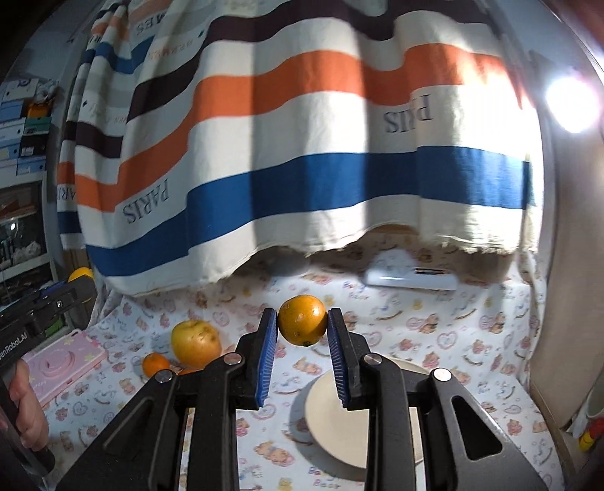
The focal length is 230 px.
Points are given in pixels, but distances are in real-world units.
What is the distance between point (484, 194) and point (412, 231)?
222 millimetres

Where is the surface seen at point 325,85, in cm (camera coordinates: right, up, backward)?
(2.7, 19.5, -21.3)

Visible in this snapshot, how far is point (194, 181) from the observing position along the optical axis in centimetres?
23.5

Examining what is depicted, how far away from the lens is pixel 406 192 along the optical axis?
314 mm

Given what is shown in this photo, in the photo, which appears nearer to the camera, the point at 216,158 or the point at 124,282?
the point at 216,158

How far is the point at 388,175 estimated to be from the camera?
31.5 centimetres

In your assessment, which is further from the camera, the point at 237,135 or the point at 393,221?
the point at 393,221

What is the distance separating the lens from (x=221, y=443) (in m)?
0.040

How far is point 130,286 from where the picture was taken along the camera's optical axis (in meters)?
0.348

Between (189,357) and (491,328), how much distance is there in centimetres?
48.9

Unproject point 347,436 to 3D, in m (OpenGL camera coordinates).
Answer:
(0.054, -0.216, -0.208)

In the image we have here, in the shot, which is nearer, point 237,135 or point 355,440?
point 355,440

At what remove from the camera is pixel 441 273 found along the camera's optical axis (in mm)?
285

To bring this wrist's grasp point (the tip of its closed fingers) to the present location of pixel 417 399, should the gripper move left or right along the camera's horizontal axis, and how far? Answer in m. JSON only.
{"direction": "right", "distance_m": 0.038}

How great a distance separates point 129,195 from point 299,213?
0.311 meters

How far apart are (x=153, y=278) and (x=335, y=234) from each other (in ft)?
1.016

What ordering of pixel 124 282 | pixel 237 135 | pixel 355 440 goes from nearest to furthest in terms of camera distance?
pixel 355 440 → pixel 237 135 → pixel 124 282

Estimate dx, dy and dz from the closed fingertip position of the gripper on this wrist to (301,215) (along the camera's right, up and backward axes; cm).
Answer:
(-0.2, 8.2, -13.3)

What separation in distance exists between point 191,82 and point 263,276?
34.0cm

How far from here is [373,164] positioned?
0.295 m

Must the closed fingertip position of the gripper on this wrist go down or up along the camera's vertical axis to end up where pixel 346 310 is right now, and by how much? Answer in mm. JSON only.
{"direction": "down", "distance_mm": 45}

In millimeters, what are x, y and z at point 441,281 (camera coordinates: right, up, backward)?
(193, -37, -277)

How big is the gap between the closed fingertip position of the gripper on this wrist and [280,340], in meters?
0.273

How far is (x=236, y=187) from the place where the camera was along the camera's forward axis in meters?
0.265

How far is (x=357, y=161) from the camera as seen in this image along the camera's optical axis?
0.858ft

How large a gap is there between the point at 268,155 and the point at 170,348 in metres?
0.393

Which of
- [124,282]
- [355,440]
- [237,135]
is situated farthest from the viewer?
[124,282]
